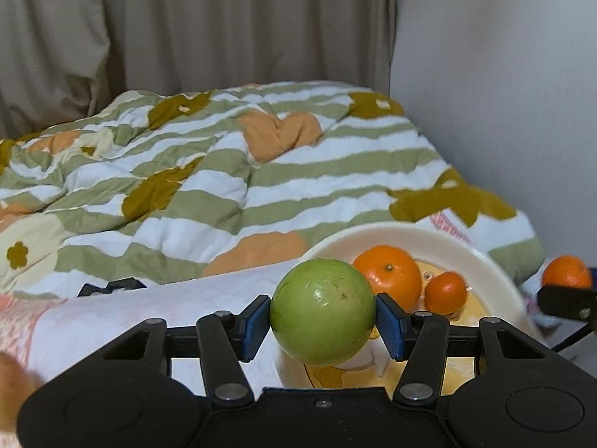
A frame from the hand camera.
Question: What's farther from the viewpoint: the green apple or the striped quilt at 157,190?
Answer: the striped quilt

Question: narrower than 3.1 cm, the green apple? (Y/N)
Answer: N

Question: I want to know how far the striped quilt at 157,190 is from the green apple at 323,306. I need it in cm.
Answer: 60.0 cm

